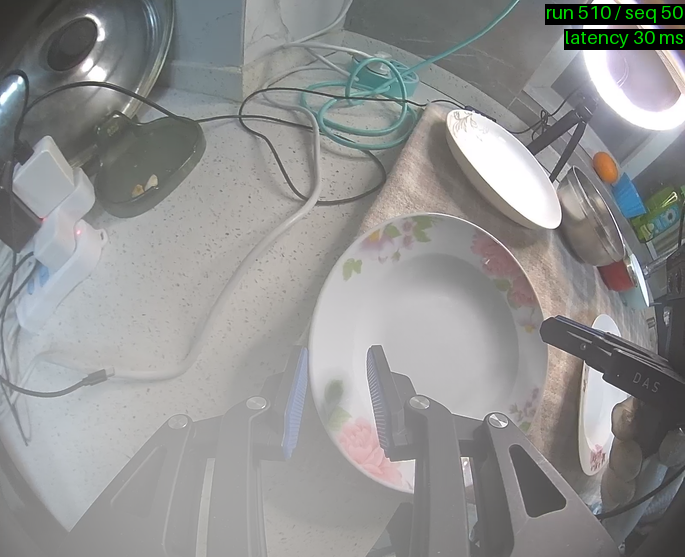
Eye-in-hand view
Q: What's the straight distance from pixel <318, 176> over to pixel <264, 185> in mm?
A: 49 mm.
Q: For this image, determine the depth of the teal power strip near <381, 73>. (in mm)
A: 292 mm.
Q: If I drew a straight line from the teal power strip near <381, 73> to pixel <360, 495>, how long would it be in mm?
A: 486 mm.
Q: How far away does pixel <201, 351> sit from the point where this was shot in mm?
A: 162 mm.
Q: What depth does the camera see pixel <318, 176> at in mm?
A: 225 mm.
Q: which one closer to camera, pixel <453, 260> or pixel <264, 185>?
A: Pixel <453, 260>.
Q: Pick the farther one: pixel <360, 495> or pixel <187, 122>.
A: Pixel <187, 122>.
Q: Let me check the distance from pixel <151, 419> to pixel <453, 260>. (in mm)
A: 246 mm.
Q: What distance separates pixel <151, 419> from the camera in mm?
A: 136 mm.
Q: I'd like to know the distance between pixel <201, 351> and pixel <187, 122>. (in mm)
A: 236 mm.
